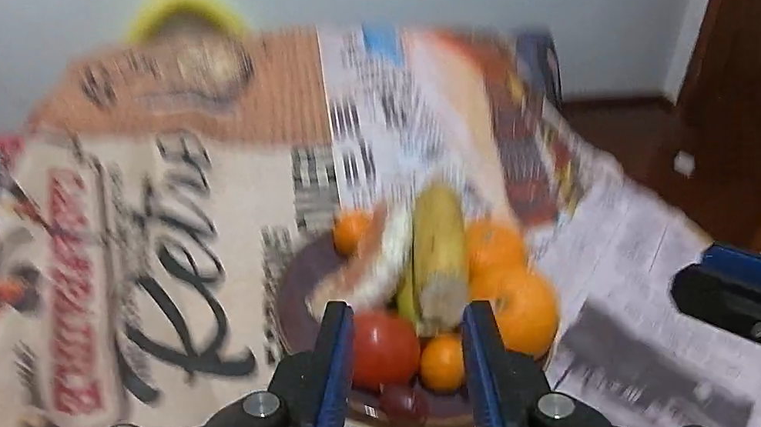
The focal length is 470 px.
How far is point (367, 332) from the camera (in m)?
0.252
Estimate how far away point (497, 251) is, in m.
0.327
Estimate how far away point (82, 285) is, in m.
0.297
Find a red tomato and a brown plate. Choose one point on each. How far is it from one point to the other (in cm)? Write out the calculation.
Red tomato: pixel (387, 343), depth: about 25.2 cm
Brown plate: pixel (314, 259), depth: about 33.9 cm
Difference across the image: about 6.7 cm
Depth difference = 33.9 - 25.2 = 8.7 cm
Total distance = sqrt(difference across the image^2 + depth difference^2) = sqrt(6.7^2 + 8.7^2) = 11.0 cm
